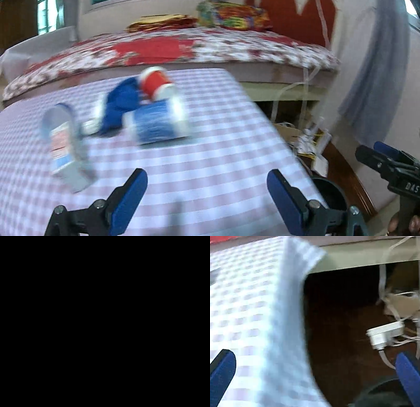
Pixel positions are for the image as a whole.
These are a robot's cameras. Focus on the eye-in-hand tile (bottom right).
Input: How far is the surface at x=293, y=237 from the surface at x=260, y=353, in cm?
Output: 41.0 centimeters
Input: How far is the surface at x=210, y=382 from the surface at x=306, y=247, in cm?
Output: 52.4 centimeters
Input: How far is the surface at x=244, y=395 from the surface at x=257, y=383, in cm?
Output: 2.1 centimeters
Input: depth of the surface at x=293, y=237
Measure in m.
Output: 0.519 meters
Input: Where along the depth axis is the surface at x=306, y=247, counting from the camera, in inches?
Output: 21.3 inches
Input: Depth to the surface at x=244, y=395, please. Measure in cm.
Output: 18.1 centimeters
